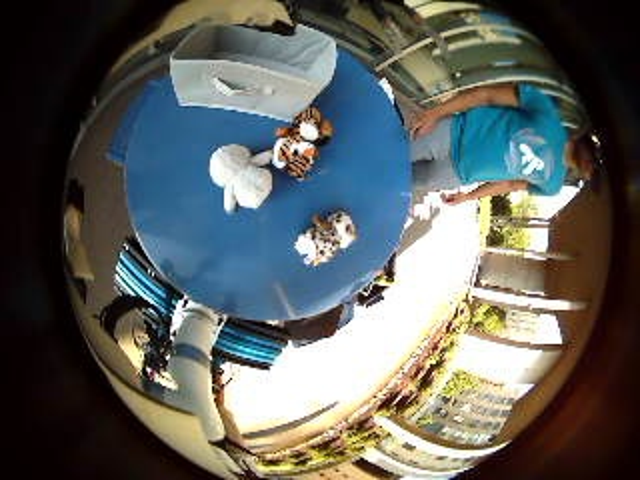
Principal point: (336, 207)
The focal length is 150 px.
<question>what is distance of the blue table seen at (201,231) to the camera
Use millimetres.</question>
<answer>about 257mm</answer>
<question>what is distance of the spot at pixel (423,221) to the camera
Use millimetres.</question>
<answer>about 2504mm</answer>
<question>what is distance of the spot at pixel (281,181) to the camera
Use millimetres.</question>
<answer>about 351mm</answer>
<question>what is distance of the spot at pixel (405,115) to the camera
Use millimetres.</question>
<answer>about 2032mm</answer>
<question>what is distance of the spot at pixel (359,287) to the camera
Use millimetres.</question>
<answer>about 522mm</answer>
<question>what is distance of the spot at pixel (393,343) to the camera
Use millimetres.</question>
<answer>about 2628mm</answer>
